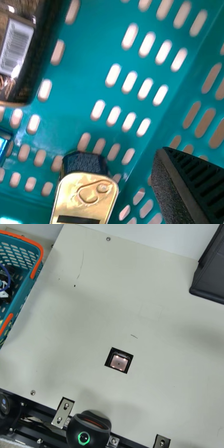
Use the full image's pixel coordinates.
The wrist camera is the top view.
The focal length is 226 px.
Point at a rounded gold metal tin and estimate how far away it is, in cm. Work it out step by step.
Position in the image: (82, 213)
Edge pixels: (53, 207), (108, 218)
Span in the image = sqrt((108 - 53)**2 + (218 - 207)**2) = 56 px
Real span ~ 5.6 cm
Distance = focal length * real span / span in the image = 226 * 5.6 / 56 = 22.6 cm
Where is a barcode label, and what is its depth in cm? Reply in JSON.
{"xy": [15, 48], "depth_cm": 14.2}
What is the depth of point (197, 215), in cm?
7.3
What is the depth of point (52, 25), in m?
0.150
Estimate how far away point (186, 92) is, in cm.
21.3
